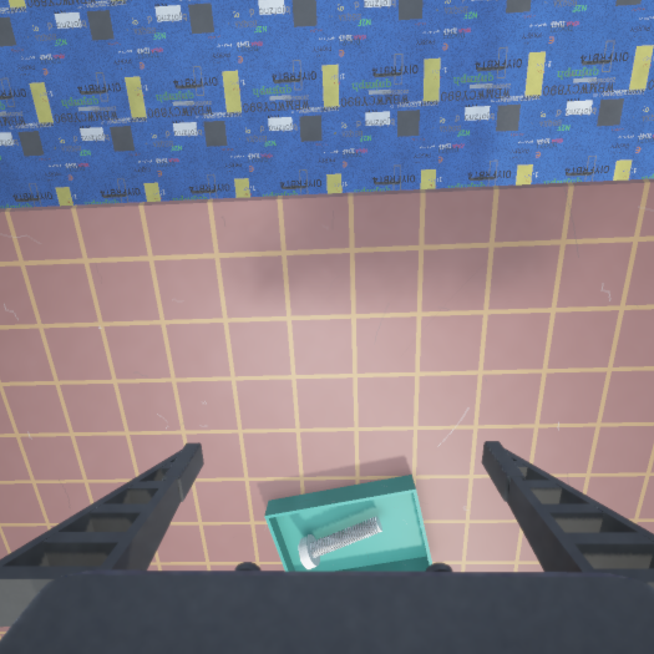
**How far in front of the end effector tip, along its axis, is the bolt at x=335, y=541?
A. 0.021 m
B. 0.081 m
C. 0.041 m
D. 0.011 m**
B

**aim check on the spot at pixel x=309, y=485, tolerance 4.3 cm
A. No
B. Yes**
A

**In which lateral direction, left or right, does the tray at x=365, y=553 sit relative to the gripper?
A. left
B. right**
B

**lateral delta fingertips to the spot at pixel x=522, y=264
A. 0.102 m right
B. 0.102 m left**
A

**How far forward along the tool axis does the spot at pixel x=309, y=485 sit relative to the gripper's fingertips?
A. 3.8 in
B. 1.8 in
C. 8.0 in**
A

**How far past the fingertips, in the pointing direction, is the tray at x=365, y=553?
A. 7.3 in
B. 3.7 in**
B

